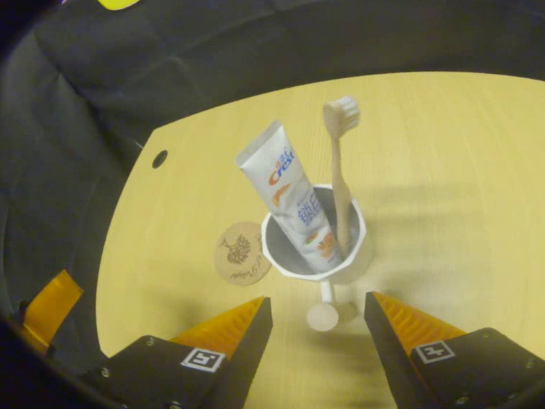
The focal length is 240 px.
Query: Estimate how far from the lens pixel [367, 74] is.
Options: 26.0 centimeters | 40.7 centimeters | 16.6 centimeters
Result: 40.7 centimeters
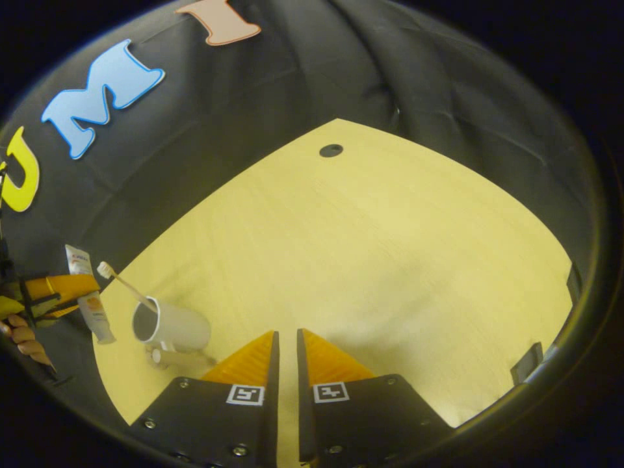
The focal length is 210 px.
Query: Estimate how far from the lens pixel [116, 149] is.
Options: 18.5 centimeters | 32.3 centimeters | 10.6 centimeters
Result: 32.3 centimeters
